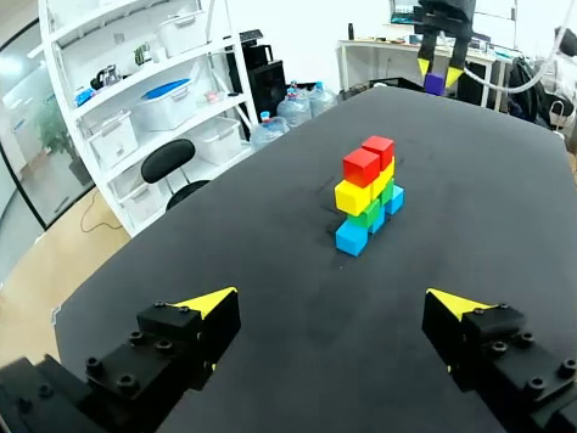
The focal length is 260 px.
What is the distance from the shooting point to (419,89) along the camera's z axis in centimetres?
246.3

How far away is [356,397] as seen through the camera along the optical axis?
19.6cm

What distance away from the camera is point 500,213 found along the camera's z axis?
0.301 metres

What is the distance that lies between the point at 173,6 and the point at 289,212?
1.974m

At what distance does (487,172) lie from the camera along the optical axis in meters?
0.373

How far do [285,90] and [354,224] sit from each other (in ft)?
6.319

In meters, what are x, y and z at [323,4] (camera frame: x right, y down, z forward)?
(0.267, -2.267, 2.038)

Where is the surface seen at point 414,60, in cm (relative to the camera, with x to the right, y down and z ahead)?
(154.0, -200.2, 253.0)

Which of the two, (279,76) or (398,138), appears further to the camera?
(279,76)

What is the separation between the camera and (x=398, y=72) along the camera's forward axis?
9.203 feet

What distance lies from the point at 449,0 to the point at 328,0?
109.61 inches

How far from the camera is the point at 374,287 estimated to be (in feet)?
0.921

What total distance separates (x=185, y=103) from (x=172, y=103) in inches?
3.97

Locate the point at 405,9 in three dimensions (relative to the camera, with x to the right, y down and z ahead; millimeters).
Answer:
(1407, -2708, 2252)

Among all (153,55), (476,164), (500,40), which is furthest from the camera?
(500,40)

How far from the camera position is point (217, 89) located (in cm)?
187.6

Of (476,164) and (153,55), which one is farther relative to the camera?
(153,55)

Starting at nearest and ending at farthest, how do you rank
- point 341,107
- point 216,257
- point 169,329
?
point 169,329, point 216,257, point 341,107

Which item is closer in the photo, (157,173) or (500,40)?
(157,173)

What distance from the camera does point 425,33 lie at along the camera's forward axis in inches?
10.85

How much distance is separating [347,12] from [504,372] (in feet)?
10.882

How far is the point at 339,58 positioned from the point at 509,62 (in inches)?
76.00

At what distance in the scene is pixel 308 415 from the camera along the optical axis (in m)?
0.191
